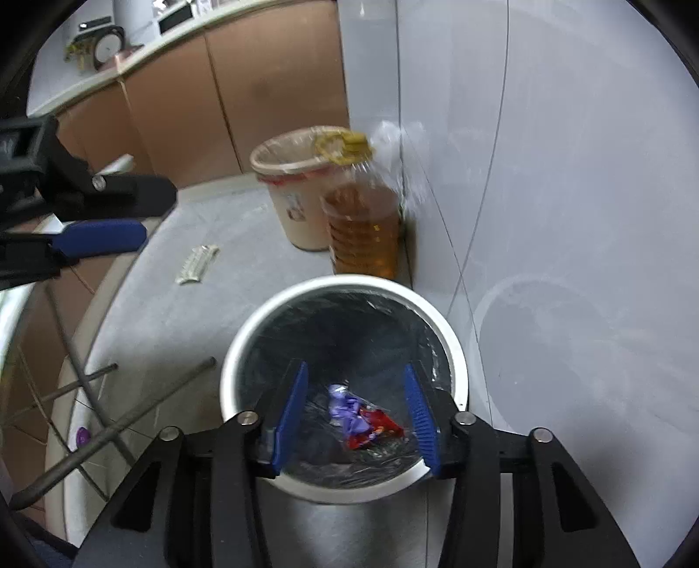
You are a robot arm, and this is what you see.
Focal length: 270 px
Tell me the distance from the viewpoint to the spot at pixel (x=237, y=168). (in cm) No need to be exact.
Maybe 91 centimetres.
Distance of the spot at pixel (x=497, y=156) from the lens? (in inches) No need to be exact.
Somewhere near 6 inches.
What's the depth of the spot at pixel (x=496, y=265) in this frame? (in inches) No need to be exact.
Roughly 7 inches from the viewpoint.
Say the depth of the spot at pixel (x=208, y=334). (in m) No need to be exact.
Roughly 0.60 metres from the viewpoint.
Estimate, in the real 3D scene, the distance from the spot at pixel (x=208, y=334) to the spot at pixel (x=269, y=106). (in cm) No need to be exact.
It's about 76 centimetres.
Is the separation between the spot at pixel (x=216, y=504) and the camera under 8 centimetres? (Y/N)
Y.
